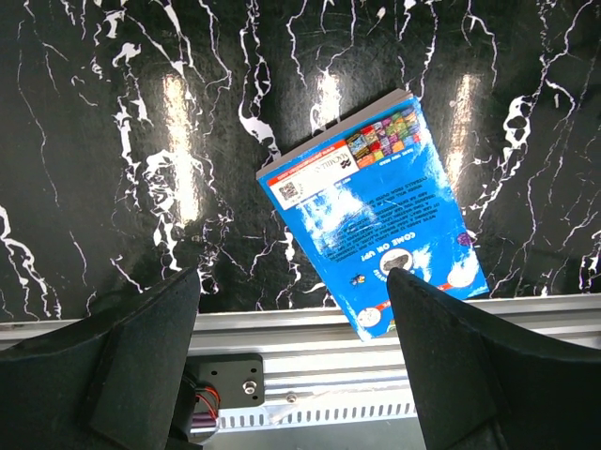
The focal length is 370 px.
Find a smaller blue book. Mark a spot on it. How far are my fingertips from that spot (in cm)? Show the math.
Where the fingertips would meet: pixel (297, 276), depth ≈ 14.9 cm
Smaller blue book: pixel (362, 194), depth ≈ 29.2 cm
Forward = object depth - fingertip depth = 29.2 - 14.9 = 14.3 cm
Right of the fingertips ≈ 5.0 cm
Down from the fingertips ≈ -4.6 cm
Distance = sqrt(forward^2 + right^2 + down^2) = sqrt(14.3^2 + 5.0^2 + (-4.6)^2) = 15.8 cm
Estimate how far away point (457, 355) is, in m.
0.088
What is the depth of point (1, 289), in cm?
32.0
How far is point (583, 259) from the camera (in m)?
0.376
